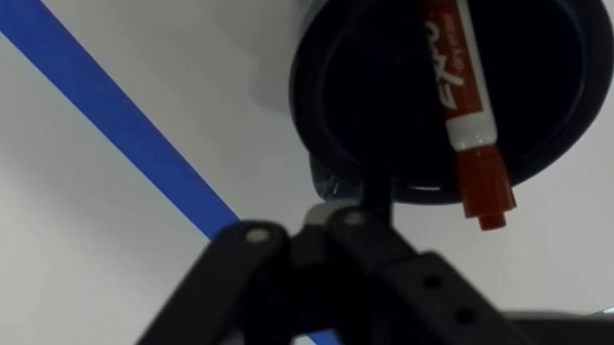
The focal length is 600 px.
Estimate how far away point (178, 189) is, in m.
0.32
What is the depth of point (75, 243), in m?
0.33
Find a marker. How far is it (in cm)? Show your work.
Pixel: (460, 52)
Edges: (444, 108), (488, 97)
Apparent size = √((488 − 444)² + (108 − 97)²) = 45 px
Actual size ≈ 1.5 cm
Depth = focal length × actual size ÷ apparent size = 600 × 1.5 ÷ 45 = 20.0 cm
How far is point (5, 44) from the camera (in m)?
0.25
